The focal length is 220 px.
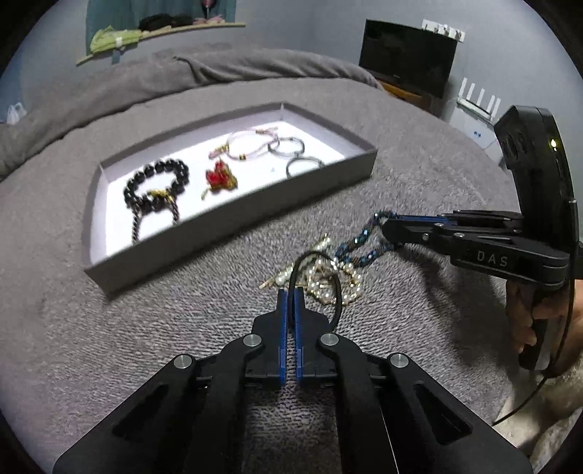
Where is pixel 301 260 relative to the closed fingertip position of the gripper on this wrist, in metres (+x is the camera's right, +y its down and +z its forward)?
(0.007, -0.021, 0.028)

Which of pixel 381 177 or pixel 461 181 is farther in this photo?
pixel 461 181

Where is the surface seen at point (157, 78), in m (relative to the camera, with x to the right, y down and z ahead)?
(-0.395, -0.478, 0.443)

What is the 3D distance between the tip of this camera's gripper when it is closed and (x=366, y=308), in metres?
0.05

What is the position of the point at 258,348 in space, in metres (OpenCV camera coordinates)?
(-0.012, 0.039, 0.074)

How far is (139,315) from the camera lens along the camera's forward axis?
0.397ft

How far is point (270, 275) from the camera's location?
0.15 m

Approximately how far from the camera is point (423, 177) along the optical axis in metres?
0.26

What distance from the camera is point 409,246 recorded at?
6.86 inches

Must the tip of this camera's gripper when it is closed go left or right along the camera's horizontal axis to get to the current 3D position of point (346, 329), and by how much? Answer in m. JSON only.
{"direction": "right", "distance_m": 0.034}

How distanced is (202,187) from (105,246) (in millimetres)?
115

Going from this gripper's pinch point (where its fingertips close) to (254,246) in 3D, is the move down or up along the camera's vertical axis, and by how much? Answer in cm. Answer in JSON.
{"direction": "up", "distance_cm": 3.0}

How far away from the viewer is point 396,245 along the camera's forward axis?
0.17 meters

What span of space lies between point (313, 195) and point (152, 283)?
0.508ft

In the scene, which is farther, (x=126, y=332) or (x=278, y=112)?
(x=278, y=112)

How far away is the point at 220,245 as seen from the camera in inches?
6.46

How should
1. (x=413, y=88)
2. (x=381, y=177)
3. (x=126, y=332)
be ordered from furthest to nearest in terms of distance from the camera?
1. (x=413, y=88)
2. (x=381, y=177)
3. (x=126, y=332)

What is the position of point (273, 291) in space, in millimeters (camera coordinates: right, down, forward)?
(-12, 33, 144)

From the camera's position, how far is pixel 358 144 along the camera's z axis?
24.0 cm

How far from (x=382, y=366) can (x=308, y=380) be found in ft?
0.09

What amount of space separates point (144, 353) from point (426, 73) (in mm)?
1652

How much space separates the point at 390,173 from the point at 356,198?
0.269 feet

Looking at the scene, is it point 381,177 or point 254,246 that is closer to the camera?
point 254,246

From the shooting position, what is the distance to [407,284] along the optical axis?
0.491 feet

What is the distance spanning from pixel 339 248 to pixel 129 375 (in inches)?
6.94

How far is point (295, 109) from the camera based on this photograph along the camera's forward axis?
300 mm

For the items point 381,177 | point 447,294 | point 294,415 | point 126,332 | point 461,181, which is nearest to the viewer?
point 294,415
